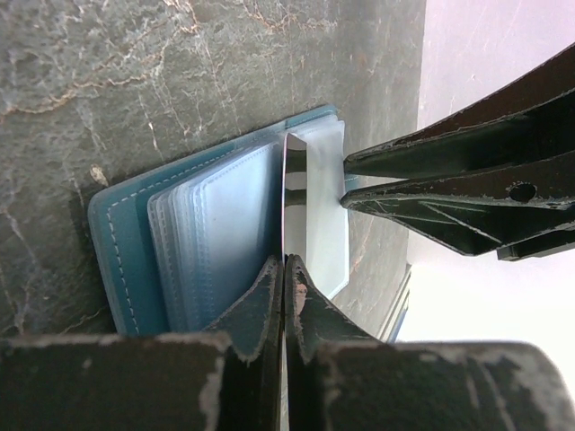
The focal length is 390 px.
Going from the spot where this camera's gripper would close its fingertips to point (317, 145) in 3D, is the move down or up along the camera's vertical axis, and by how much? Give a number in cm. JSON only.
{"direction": "up", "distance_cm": 5.1}

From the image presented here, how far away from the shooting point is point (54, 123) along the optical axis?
80 mm

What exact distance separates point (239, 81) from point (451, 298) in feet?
1.796

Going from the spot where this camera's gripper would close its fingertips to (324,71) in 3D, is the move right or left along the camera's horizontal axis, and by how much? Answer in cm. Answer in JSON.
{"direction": "right", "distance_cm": 2.1}

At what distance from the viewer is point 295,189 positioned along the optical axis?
0.524 feet

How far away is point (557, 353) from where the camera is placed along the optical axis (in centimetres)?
53.2

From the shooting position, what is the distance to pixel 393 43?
13.08 inches

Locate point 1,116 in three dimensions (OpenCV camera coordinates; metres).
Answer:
(-0.053, -0.018, 0.071)

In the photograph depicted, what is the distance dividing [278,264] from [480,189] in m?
0.094

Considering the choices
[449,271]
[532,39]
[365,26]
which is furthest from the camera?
[449,271]

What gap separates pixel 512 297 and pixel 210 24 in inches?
22.37

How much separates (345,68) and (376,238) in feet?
0.570

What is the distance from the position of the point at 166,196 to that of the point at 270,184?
51mm

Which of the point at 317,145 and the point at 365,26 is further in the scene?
the point at 365,26

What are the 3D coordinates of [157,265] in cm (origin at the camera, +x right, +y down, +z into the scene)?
(-3.4, 1.3, 10.1)

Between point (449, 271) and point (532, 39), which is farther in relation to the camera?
point (449, 271)

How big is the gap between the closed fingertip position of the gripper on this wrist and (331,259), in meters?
0.064

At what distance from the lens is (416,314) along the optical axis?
61.7cm

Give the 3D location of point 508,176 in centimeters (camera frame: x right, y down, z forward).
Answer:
(9.1, -1.6, 15.8)

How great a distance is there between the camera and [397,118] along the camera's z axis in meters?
0.379

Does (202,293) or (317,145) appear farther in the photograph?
(317,145)

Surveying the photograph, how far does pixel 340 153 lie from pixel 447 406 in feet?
0.576

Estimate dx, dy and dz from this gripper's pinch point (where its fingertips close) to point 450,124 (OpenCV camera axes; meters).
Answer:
(0.076, -0.061, 0.029)

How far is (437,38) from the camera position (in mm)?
483

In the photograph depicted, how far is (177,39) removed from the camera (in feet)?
0.353

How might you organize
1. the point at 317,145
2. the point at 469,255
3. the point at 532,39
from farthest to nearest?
1. the point at 532,39
2. the point at 469,255
3. the point at 317,145

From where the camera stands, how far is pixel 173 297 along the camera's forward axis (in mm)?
103
